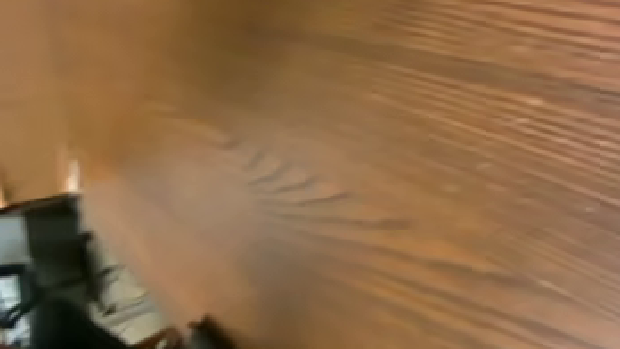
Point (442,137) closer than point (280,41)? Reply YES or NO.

YES

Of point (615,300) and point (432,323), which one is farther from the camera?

point (432,323)

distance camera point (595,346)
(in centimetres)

around 25.0 centimetres

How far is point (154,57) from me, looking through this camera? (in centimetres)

around 53.6 centimetres

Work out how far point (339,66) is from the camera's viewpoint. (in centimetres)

around 34.0 centimetres

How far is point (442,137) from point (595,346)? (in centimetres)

around 11.3 centimetres

